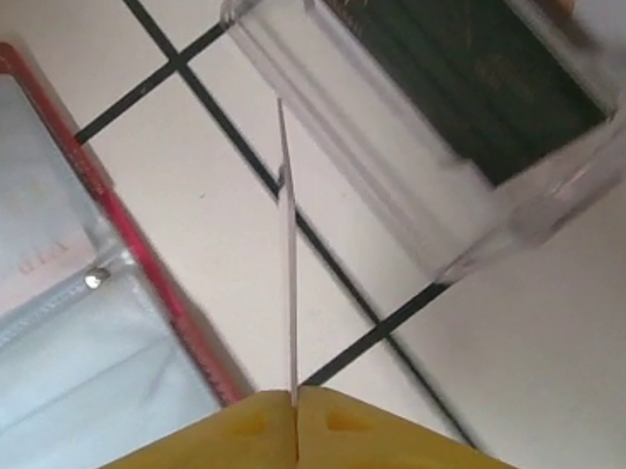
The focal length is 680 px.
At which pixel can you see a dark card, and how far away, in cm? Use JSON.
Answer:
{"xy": [452, 36], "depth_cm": 16.0}

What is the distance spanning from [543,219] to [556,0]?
62 mm

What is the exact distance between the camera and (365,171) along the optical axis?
195 millimetres

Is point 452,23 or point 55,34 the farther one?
point 55,34

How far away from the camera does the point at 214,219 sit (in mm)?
198

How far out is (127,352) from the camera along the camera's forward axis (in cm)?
19.2

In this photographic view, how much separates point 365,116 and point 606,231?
7.5 cm

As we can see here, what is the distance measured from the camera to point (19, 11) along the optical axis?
0.201 meters

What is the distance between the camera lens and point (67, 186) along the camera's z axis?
0.635ft

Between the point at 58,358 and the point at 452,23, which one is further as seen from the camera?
the point at 58,358

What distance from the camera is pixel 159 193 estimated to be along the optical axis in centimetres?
19.9

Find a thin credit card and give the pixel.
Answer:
(287,258)

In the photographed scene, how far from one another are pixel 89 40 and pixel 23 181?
0.156 ft

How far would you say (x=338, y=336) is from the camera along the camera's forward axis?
0.197m

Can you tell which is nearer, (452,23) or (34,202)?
(452,23)

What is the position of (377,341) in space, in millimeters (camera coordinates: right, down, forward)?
(18, 30, 196)

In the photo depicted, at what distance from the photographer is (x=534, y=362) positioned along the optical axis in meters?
0.195

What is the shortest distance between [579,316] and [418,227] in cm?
5.1

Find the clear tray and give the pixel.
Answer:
(350,130)

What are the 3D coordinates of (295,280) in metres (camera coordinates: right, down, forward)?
(-0.005, 0.013, 0.196)
